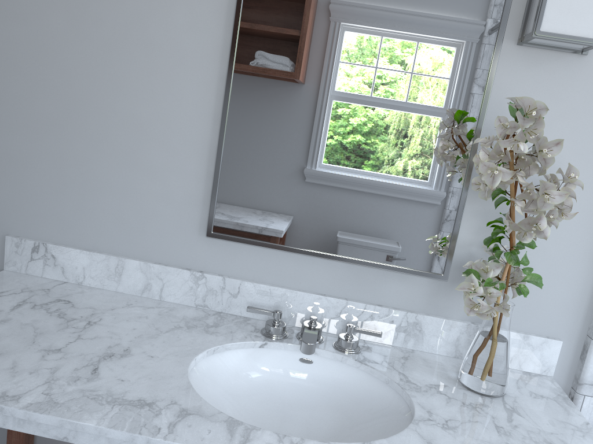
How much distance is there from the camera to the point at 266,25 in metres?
1.36

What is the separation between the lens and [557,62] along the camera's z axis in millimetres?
1321

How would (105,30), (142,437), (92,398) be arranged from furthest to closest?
(105,30)
(92,398)
(142,437)

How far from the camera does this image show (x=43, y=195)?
1.54 meters

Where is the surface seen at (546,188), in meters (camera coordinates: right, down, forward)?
(0.51, -0.07, 1.04)

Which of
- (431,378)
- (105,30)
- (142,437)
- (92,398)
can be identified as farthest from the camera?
(105,30)

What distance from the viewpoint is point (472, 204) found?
1.41 meters

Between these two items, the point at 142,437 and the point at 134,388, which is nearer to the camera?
the point at 142,437

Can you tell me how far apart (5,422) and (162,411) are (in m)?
0.28

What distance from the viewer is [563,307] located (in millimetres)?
1434

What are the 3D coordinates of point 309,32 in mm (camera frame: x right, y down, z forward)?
(34, -498, 1349)

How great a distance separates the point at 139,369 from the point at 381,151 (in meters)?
0.81

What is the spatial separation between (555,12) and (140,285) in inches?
52.0

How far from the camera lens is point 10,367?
107 centimetres

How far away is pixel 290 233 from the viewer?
4.77 ft

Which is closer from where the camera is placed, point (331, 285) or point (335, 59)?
point (335, 59)

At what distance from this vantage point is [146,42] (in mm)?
1424

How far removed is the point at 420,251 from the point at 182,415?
765 millimetres

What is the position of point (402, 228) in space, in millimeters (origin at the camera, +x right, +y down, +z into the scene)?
(291, 17, 1415)

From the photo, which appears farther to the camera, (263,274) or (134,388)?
(263,274)

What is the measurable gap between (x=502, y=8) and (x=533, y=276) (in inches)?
26.4

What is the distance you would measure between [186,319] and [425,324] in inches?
26.7

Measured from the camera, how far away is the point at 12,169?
153 centimetres
